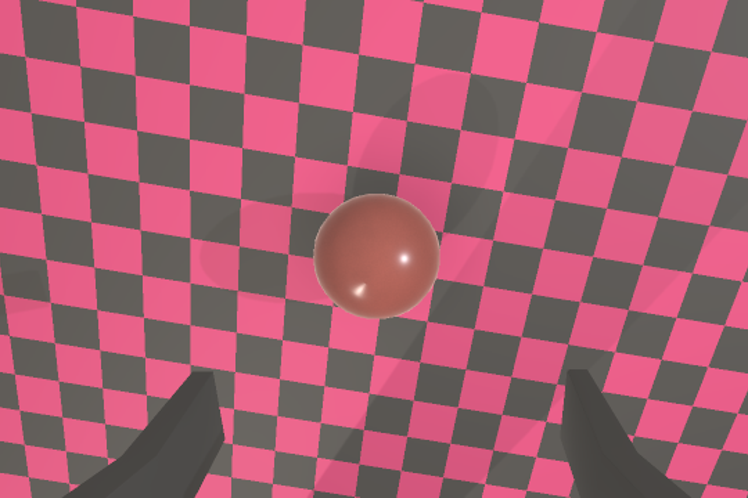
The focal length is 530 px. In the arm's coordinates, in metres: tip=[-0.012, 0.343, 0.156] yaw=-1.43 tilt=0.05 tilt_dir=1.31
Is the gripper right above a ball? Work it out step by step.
Ball: at (376, 256)
Where the gripper would land: (422, 241)
Offset right in the picture ≈ -0.021 m
Offset up in the picture ≈ -0.002 m
Picture right, in the arm's axes = (cos(yaw), sin(yaw)) = (cos(-1.43), sin(-1.43)) = (0.140, -0.990)
Picture up, in the arm's axes = (-sin(yaw), cos(yaw)) = (0.990, 0.140)
Move = offset right × picture right + offset up × picture up = -0.021 × (0.140, -0.990) + (-0.002) × (0.990, 0.140) = (-0.005, 0.021) m
New position = tip + move = (-0.012, 0.343) + (-0.005, 0.021) = (-0.017, 0.364) m
Distance to move = √((-0.005)² + 0.021²) = 0.022 m
Lined up (within 0.02 m)? 0.022 ≥ 0.02, so no
